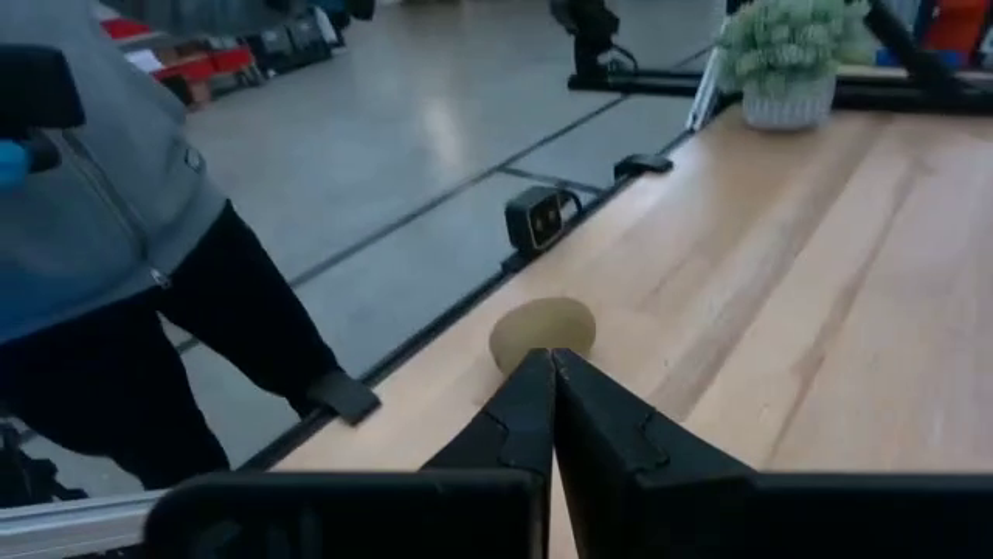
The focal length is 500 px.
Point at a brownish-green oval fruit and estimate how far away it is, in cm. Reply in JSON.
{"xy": [553, 323], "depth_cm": 32.3}
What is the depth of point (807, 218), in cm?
43.5
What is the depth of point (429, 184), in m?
2.68
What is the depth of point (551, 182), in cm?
247.7
